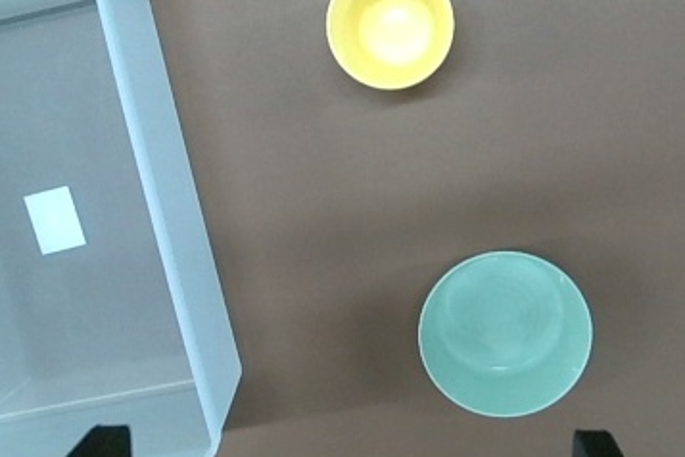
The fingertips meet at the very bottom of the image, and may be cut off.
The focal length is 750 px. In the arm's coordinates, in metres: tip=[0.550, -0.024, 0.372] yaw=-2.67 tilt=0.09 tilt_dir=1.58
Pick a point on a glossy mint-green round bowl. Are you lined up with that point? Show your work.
Glossy mint-green round bowl: pixel (505, 325)
Where the gripper would land: (411, 155)
Error right in the image ≈ 0.070 m
Error up in the image ≈ -0.130 m
Image right, in the arm's axes = (cos(yaw), sin(yaw)) = (cos(-2.67), sin(-2.67)) = (-0.891, -0.454)
Image up, in the arm's axes = (-sin(yaw), cos(yaw)) = (0.454, -0.891)
Move = error right × image right + error up × image up = 0.070 × (-0.891, -0.454) + (-0.130) × (0.454, -0.891) = (-0.121, 0.084) m
Target = tip + move = (0.550, -0.024) + (-0.121, 0.084) = (0.429, 0.060) m
Length of the move = √((-0.121)² + 0.084²) = 0.147 m
Lined up (within 0.02 m)? 0.147 ≥ 0.02, so no
